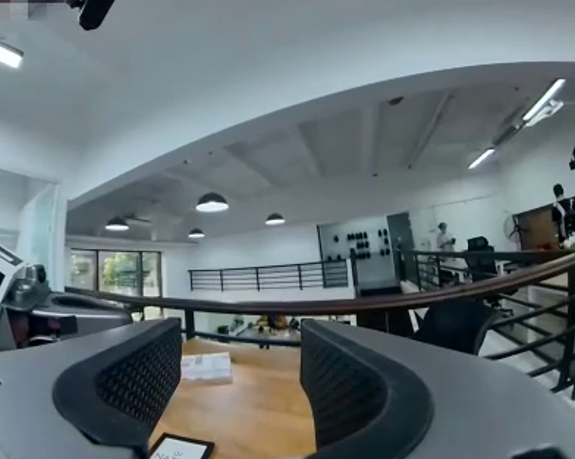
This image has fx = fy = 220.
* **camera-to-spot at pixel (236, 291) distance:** 7.74 m.
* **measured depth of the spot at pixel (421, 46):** 1.16 m.
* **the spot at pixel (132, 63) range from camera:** 1.96 m.
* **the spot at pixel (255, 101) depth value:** 1.46 m.
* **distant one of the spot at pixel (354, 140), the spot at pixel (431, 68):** The spot at pixel (354, 140).
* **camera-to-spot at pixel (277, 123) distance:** 1.54 m.
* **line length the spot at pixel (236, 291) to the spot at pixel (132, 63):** 7.26 m.
